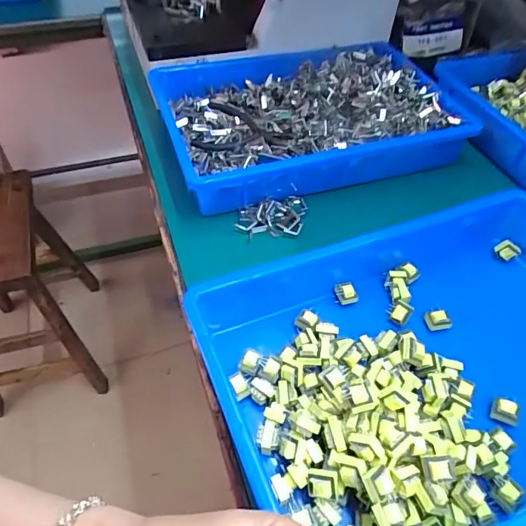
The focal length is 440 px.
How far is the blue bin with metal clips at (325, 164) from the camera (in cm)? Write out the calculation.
Edge pixels: (185, 180), (480, 120)
True span ≈ 39.3 cm
Apparent span = √((480 − 185)² + (180 − 120)²) = 301 px
Distance from the camera = focal length × true span / apparent span = 440 × 39.3 / 301 = 57.4 cm
